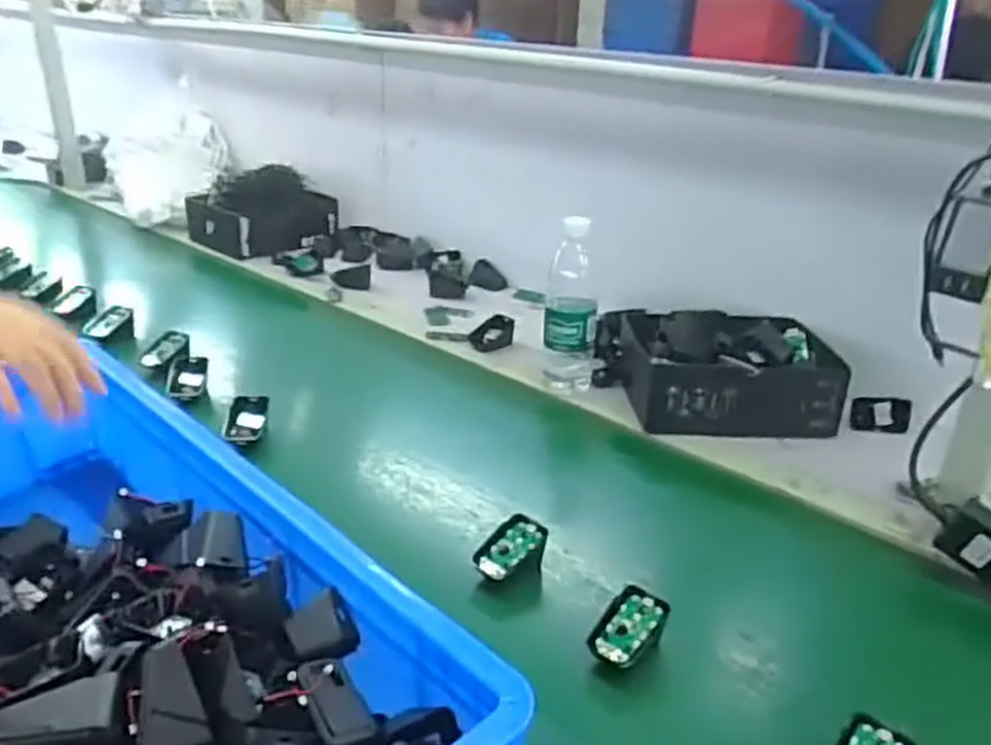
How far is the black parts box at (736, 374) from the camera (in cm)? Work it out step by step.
Opposite edges: (622, 364), (851, 374)
True size ≈ 29.4 cm
Size in pixels = √((851 - 622)² + (374 - 364)²) = 229 px
Focal length ≈ 810 px
Depth = focal length · true size / size in pixels = 810 · 29.4 / 229 = 104.0 cm
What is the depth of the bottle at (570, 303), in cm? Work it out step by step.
Opposite edges: (578, 216), (564, 390)
True size ≈ 22.0 cm
Size in pixels = √((578 - 564)² + (390 - 216)²) = 175 px
Depth = focal length · true size / size in pixels = 810 · 22.0 / 175 = 101.8 cm
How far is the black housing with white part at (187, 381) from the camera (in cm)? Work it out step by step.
Opposite edges: (187, 355), (187, 402)
True size ≈ 6.0 cm
Size in pixels = 402 - 355 = 47 px
Depth = focal length · true size / size in pixels = 810 · 6.0 / 47 = 103.4 cm
